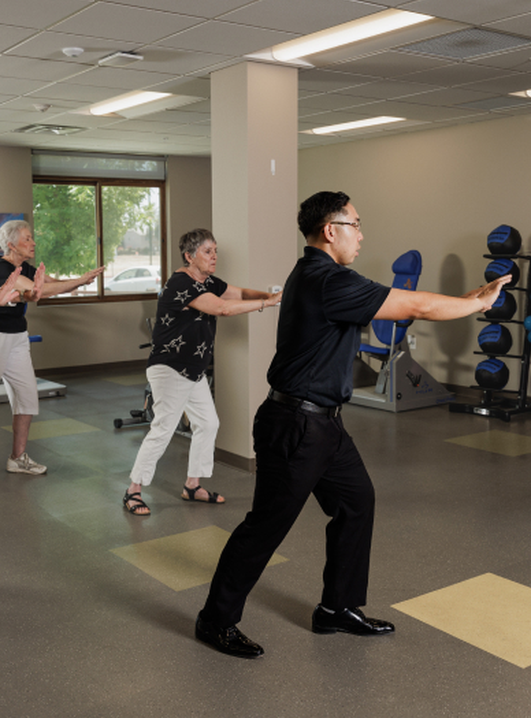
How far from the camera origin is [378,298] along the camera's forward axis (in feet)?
8.16

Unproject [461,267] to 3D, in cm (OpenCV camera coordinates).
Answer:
(201, -94, 798)

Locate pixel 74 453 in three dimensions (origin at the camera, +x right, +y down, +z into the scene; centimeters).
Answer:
(-141, 70, 574)

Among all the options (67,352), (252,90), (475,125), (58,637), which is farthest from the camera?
(67,352)

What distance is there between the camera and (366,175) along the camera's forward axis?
879 cm

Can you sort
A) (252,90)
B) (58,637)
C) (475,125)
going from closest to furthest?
(58,637) < (252,90) < (475,125)

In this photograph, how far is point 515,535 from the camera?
158 inches

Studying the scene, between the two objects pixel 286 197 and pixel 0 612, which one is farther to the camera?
pixel 286 197

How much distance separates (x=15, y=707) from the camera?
247cm

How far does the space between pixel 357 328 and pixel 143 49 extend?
2.94 metres

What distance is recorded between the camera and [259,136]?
5030 millimetres

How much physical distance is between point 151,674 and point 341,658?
26.7 inches

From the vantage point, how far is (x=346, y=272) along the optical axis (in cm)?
254

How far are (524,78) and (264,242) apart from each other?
2.38m

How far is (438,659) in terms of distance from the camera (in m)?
2.79

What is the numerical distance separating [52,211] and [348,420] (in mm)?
4757

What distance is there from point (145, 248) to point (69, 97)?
401 cm

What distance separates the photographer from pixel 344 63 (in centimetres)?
511

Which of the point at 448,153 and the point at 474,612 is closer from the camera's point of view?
the point at 474,612

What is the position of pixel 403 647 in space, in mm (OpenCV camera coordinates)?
(506, 1063, 2877)

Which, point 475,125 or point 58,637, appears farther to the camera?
point 475,125

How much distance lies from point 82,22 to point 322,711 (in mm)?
3531

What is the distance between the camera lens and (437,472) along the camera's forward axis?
5.19 meters
